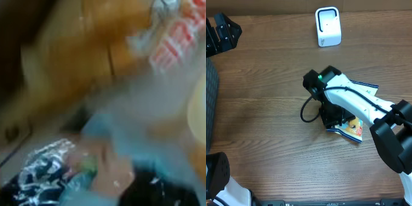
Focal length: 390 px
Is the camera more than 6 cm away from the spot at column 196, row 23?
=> Yes.
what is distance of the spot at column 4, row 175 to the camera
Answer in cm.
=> 9.8 cm.
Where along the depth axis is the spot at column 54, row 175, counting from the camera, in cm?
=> It's roughly 9.4 cm from the lens.
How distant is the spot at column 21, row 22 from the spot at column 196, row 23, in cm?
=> It's about 4.3 cm.
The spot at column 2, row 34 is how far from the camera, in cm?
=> Close to 9.9 cm.
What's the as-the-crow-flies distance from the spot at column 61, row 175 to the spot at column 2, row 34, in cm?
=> 3.7 cm or so.
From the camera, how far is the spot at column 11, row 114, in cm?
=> About 10.7 cm from the camera.
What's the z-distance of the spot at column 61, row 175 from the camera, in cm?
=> About 9.4 cm.
